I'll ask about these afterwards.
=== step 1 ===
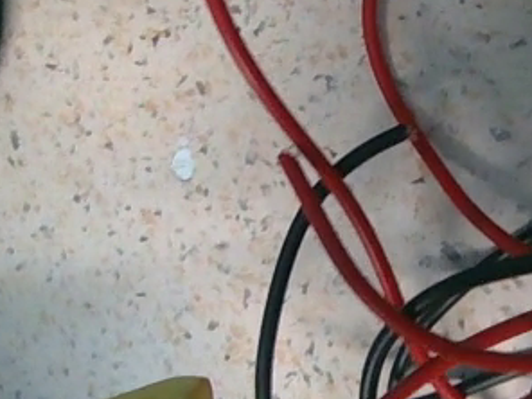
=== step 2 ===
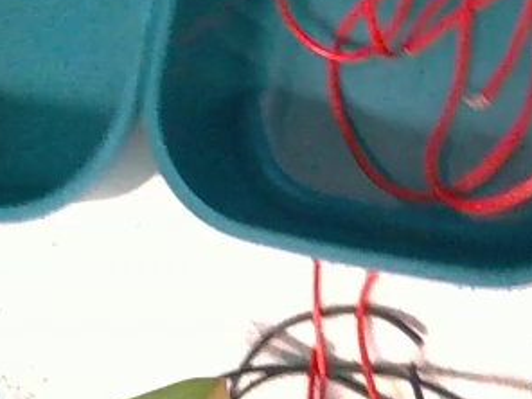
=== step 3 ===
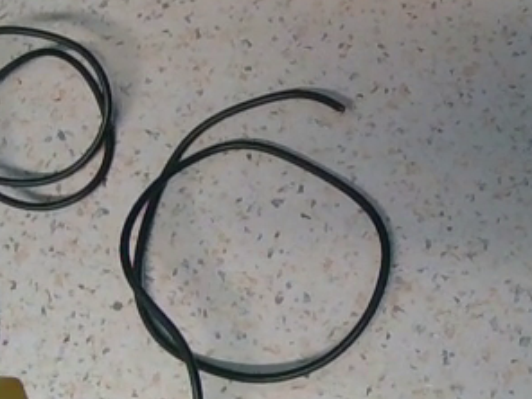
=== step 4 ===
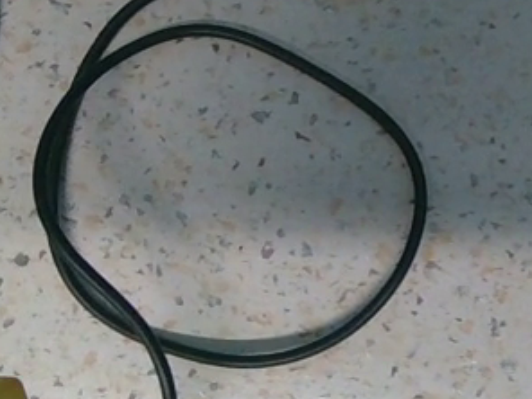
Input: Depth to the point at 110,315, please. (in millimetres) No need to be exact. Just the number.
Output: 184
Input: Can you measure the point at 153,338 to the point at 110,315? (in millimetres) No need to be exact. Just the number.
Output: 20
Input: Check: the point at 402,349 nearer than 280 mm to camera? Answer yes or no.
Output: yes
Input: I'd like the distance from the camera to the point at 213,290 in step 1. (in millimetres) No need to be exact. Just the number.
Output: 180
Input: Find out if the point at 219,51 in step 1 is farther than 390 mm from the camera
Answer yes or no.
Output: no
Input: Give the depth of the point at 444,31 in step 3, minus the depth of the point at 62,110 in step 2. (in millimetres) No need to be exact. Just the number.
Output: -73
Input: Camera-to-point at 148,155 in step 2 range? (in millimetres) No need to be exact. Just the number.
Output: 273
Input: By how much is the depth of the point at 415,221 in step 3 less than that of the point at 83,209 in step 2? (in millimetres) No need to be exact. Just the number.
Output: 81
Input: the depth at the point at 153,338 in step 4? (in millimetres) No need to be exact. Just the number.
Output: 169
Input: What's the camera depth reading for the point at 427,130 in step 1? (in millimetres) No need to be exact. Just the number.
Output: 141
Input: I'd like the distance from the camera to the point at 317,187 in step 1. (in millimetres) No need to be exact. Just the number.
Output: 149
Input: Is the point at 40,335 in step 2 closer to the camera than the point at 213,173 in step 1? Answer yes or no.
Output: no
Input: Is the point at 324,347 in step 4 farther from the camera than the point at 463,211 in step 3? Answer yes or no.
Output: no
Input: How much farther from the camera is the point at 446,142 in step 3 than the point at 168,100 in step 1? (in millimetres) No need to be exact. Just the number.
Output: 60
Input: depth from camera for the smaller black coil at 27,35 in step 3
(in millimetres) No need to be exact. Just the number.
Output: 286
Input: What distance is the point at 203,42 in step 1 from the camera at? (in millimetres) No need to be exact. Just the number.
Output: 172
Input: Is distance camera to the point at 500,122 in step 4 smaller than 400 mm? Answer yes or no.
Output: yes
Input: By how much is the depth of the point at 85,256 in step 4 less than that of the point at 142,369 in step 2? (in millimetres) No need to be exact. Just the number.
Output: 117
